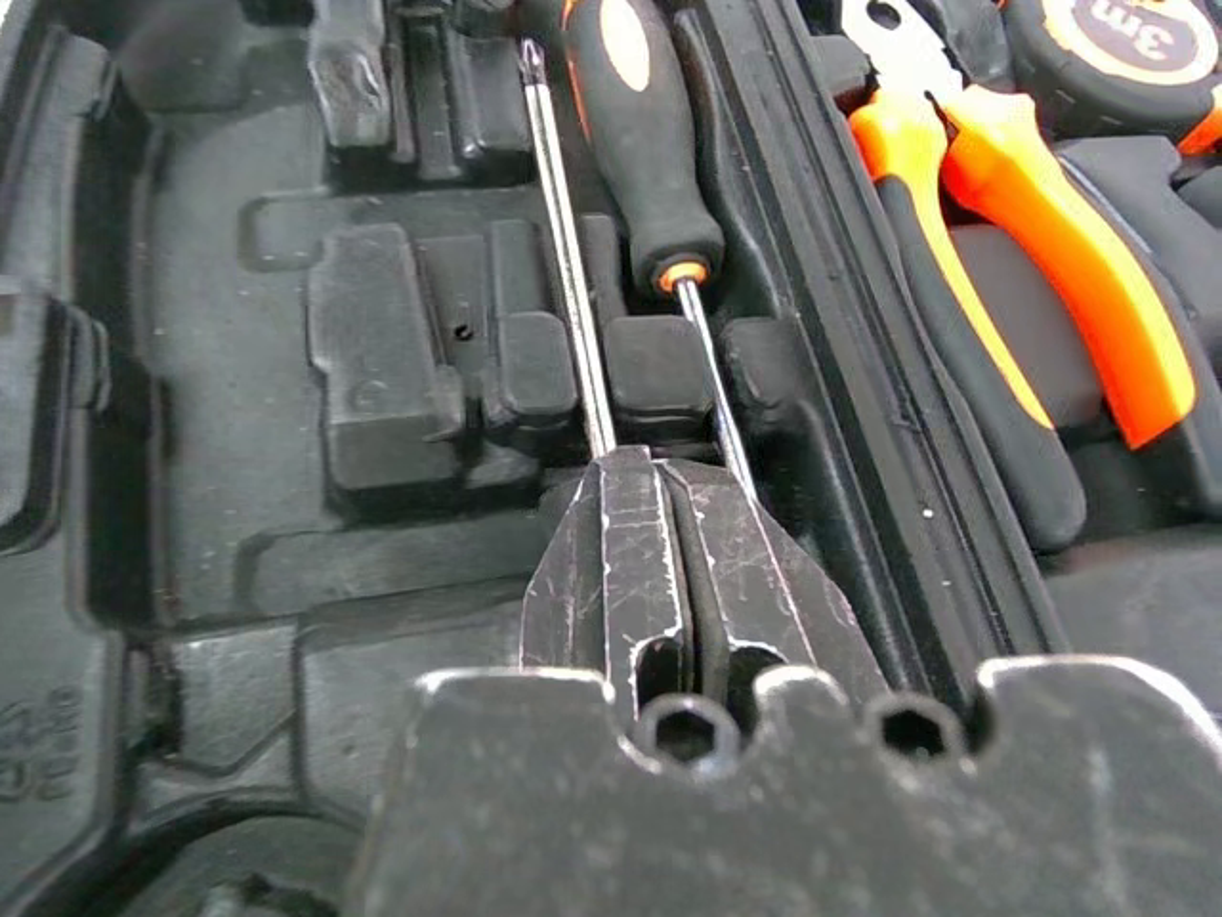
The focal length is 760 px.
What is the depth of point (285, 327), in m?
0.144
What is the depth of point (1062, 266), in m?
0.152
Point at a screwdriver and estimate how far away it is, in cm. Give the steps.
Pixel: (640, 153)
Endpoints: (630, 257), (722, 233)
Size in the image = √((722 - 630)² + (257 - 233)²) = 95 px
True size ≈ 1.8 cm
Distance = focal length · true size / size in the image = 760 · 1.8 / 95 = 14.4 cm
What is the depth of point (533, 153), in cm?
15.9
